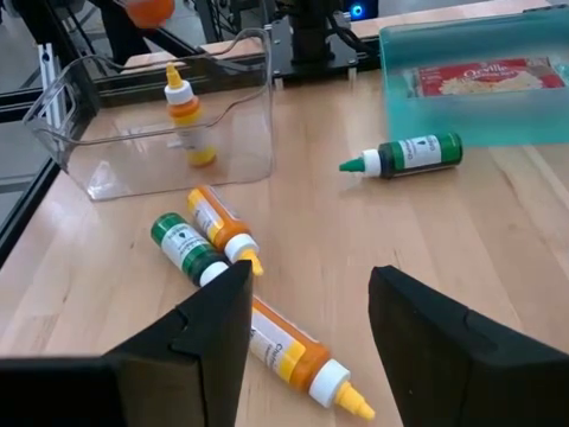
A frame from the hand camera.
How far in front of the tool tip does the green-label bottle at (183, 247) sit along the tool axis, ignoring sideways offset, in centimetres? Answer: 20.8
Check whether the end effector's approach axis comes within 5 cm of the small yellow bottle at (183, 113). Write 1 for yes and 0 for no. Answer: 0
Project the fingertip-to-longer yellow bottle at (298, 354) vector onto the approach axis: how long is it, in centimetres? Answer: 10.7
Which side of the fingers is the green-label bottle at (183, 247) on, and how far over, in centimetres? Answer: left by 9.5
Is the small yellow bottle at (183, 113) beyond where the jaws end up after a 78 cm advance along their pointing direction? Write 1 for yes and 0 for no. Answer: 0
